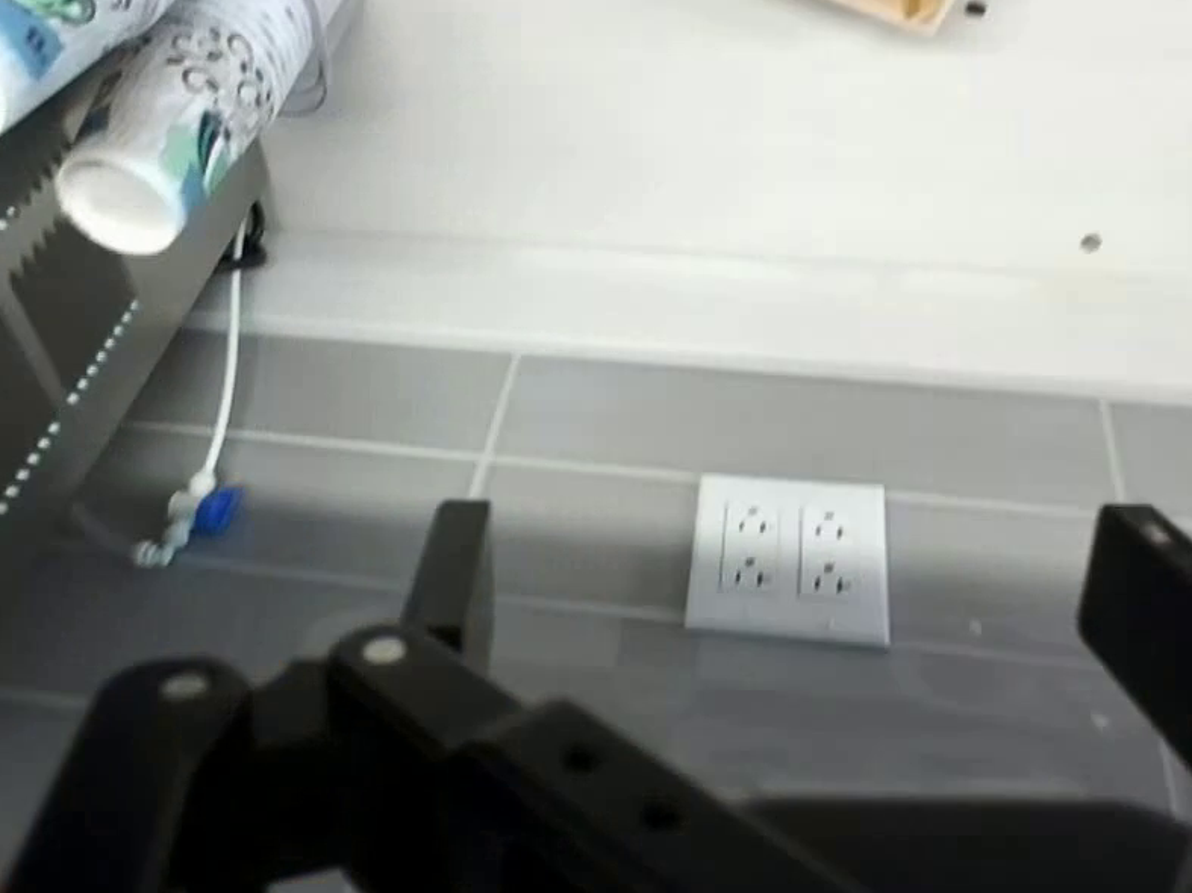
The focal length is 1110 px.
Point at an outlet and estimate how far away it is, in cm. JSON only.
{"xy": [785, 556], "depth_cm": 74.0}
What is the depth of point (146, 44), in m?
0.57
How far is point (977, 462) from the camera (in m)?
0.78
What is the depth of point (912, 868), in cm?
8.7
